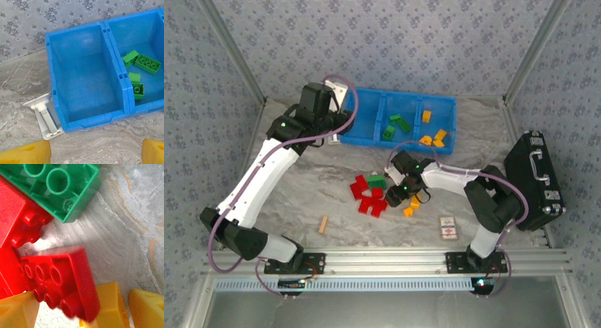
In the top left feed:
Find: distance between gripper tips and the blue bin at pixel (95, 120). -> around 29.0 cm
